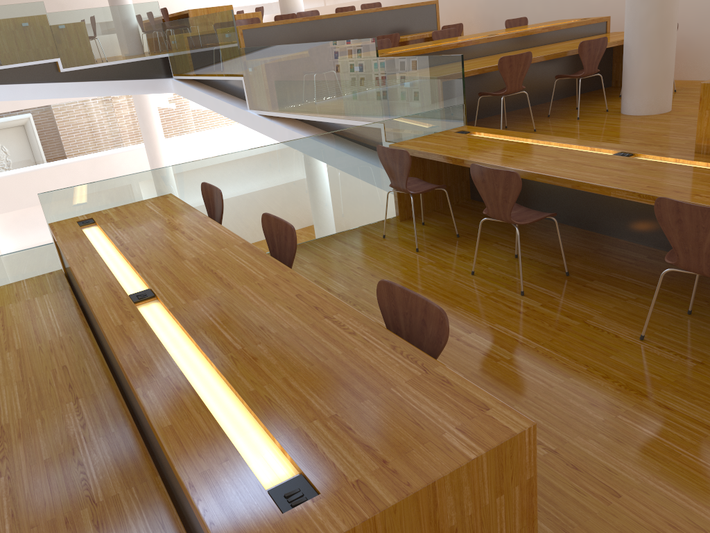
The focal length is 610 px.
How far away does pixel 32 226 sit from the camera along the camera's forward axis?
13847mm

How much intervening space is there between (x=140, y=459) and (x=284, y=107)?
5840mm

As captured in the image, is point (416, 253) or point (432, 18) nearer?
point (416, 253)

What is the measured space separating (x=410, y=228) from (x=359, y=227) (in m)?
0.43

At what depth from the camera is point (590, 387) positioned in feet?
8.39

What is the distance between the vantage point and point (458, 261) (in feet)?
12.9

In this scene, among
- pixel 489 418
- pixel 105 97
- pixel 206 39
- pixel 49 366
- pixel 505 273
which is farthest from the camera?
pixel 105 97

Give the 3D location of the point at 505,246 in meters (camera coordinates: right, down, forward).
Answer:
(1.00, -0.14, 4.10)

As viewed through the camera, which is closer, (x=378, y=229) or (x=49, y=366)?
(x=49, y=366)

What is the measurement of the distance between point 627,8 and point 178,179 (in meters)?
4.16

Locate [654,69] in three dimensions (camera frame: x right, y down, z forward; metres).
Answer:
(2.63, -1.73, 5.41)

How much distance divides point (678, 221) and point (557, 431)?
996 mm

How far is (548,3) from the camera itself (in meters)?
8.35

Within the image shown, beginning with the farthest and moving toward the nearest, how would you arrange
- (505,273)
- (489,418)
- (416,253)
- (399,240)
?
(399,240) → (416,253) → (505,273) → (489,418)

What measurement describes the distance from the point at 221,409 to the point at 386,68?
14.7 feet

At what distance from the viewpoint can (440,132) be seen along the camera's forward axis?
4.81 meters

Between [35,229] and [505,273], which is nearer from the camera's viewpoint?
[505,273]

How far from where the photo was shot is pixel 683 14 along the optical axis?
22.5ft

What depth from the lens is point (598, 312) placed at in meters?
3.12

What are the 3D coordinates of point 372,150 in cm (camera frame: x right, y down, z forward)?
(13, -88, 467)

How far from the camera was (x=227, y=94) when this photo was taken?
8.96 metres

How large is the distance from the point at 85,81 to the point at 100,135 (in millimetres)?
4707

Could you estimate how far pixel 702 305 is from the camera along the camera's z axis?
3060 millimetres
